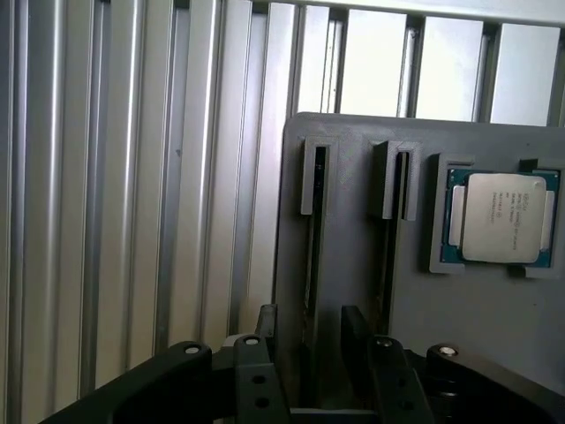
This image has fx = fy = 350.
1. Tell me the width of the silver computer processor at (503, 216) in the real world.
0.038 m
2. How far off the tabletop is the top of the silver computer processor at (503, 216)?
0.021 m
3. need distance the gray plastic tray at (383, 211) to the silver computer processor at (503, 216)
0.060 m
